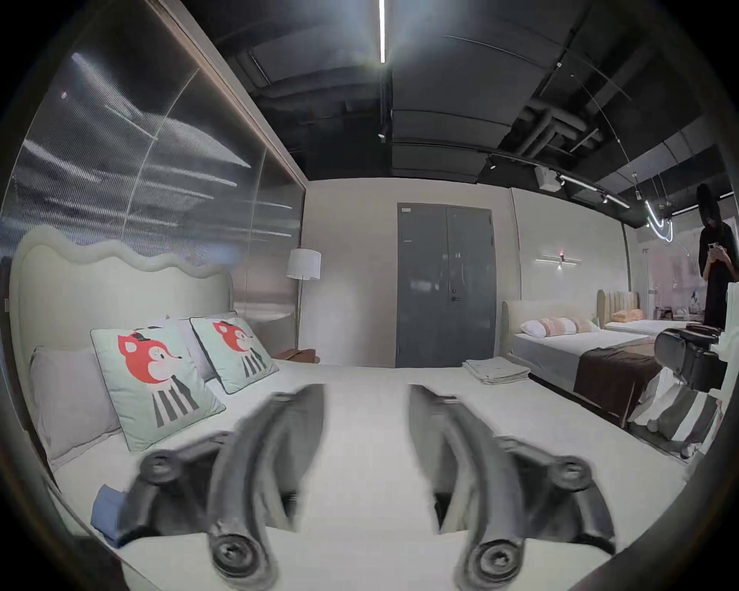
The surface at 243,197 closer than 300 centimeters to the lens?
yes
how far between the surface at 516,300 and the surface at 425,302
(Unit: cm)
approximately 143.5 centimeters
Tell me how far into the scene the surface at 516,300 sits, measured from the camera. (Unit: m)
approximately 2.777 meters
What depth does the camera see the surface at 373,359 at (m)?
approximately 2.890 meters
